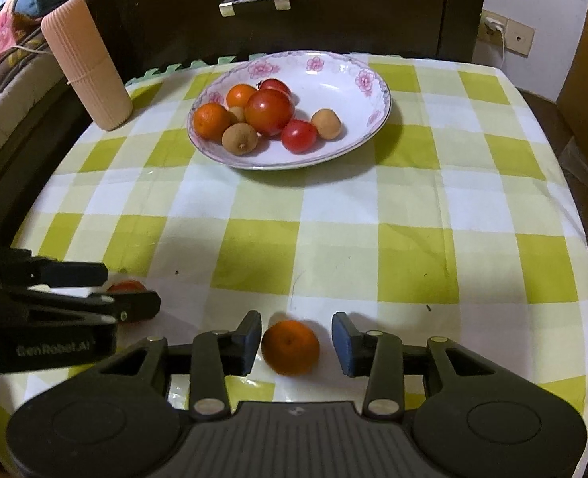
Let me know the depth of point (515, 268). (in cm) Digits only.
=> 17.1
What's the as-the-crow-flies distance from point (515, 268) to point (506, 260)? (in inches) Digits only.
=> 0.4
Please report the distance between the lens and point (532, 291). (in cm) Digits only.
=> 16.0
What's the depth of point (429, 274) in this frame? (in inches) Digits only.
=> 7.2
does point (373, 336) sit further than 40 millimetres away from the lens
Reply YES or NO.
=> YES
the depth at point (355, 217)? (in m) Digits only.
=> 0.212
